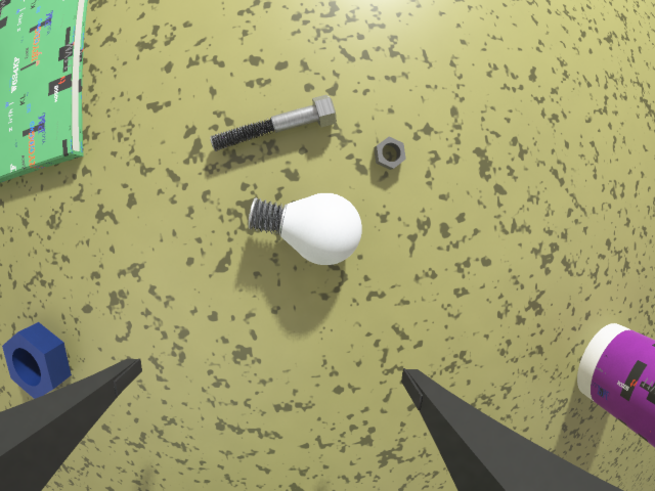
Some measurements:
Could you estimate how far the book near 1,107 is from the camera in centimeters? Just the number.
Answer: 12.6
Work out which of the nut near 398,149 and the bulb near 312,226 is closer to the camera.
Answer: bulb
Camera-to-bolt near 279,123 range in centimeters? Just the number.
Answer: 14.3
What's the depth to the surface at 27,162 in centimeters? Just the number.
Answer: 13.2
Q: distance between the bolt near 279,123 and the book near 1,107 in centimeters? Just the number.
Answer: 17.2
